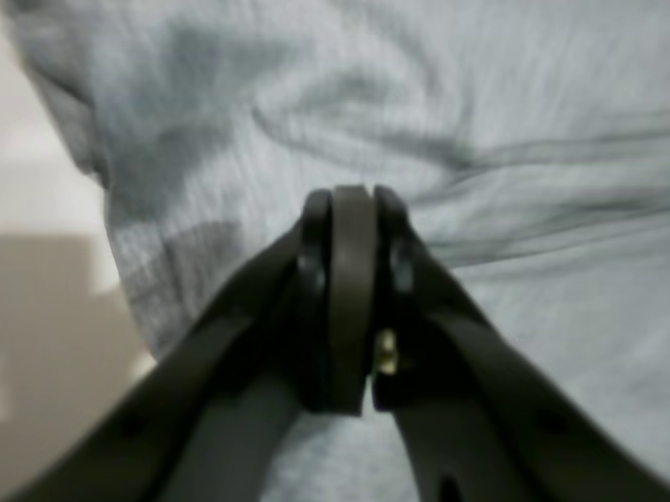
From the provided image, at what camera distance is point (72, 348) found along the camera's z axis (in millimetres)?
197

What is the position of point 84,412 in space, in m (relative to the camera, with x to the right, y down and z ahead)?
(-0.096, 0.062, 0.199)

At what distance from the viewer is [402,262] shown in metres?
0.098

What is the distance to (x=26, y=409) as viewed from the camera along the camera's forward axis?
0.636 ft

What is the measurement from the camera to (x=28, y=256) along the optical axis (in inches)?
7.50

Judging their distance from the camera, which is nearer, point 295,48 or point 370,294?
point 370,294

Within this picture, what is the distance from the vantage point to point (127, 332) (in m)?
0.201

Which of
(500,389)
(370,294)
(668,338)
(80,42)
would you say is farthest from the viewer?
(668,338)

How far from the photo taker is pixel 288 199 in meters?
0.213

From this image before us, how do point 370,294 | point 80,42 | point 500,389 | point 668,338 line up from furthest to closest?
point 668,338, point 80,42, point 370,294, point 500,389

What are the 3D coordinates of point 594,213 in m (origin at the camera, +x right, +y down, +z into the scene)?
(0.128, -0.019, 0.254)

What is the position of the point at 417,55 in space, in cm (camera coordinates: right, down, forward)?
(3.5, -8.4, 22.4)

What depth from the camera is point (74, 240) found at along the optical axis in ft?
0.637

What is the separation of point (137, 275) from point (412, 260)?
13.5 centimetres

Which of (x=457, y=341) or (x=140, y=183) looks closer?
(x=457, y=341)

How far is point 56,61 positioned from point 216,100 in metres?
0.056

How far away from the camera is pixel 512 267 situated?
0.243m

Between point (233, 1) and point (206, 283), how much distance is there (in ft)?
0.354

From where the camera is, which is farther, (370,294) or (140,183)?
(140,183)

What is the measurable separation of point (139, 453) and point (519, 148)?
0.223m

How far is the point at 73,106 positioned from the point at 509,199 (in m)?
0.184

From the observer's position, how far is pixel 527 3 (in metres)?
0.237

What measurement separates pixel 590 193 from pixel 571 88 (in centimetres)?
5.1
